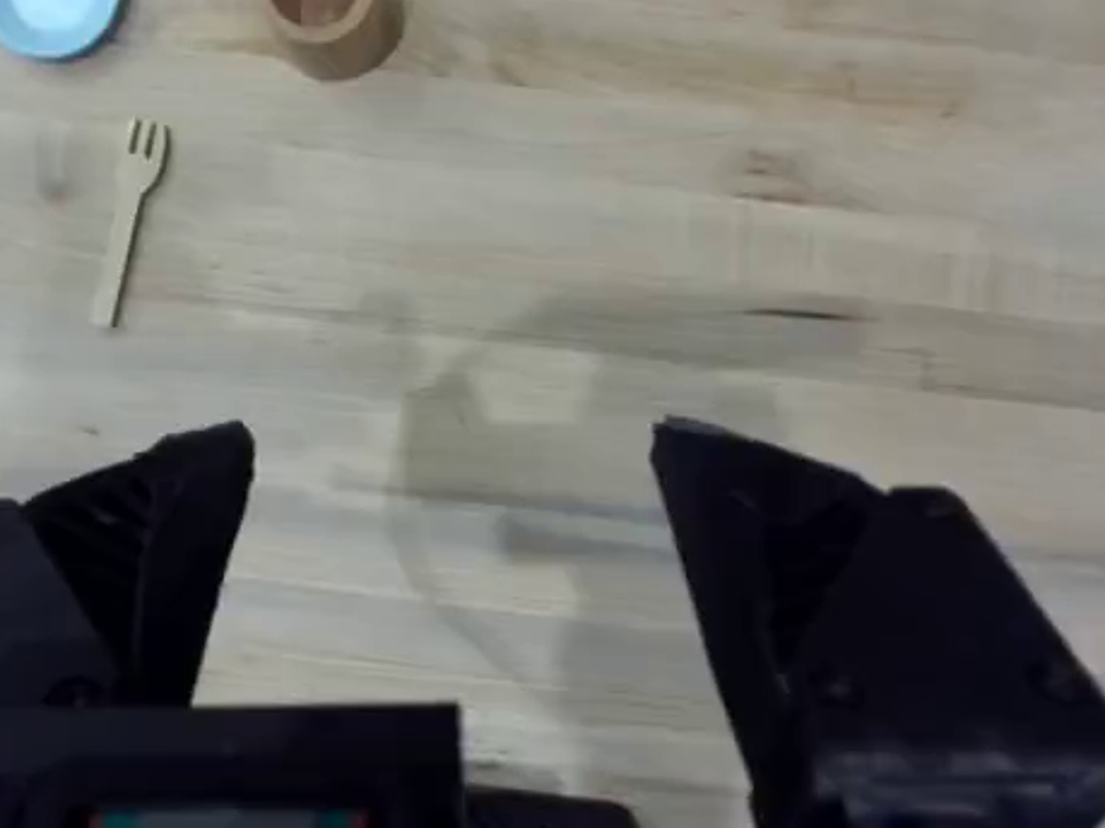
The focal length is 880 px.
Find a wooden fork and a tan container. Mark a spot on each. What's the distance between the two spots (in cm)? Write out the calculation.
Wooden fork: pixel (128, 220), depth ≈ 47.6 cm
Tan container: pixel (328, 13), depth ≈ 45.9 cm
Offset in the image plane ≈ 15.2 cm
Depth offset = 47.6 - 45.9 = 1.7 cm
Distance = √(offset in the image plane² + depth offset²) = √(15.2² + 1.7²) = 15.3 cm
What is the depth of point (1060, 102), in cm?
46.6
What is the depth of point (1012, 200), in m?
0.469
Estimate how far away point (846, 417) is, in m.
0.475
